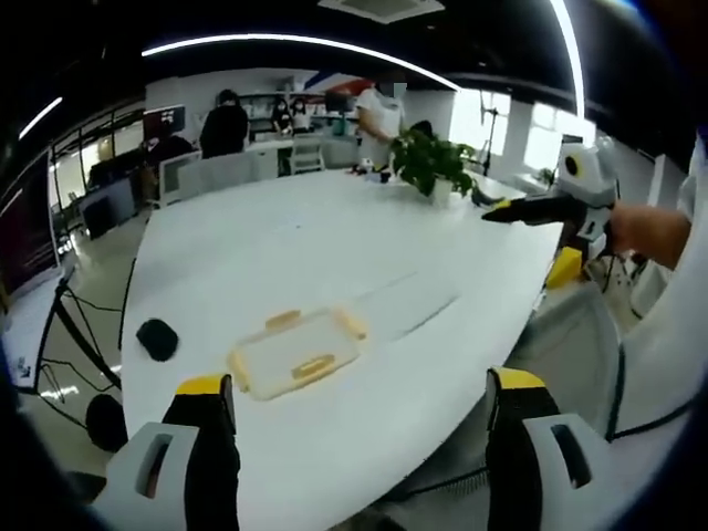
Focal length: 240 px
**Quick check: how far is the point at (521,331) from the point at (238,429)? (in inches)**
approx. 19.5 in

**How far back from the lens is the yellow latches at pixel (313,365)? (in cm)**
approx. 27.2 cm

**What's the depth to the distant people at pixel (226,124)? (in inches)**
approx. 65.6 in

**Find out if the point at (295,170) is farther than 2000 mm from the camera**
yes

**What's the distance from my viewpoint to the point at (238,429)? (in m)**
approx. 0.206 m

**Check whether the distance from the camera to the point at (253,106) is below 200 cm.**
no

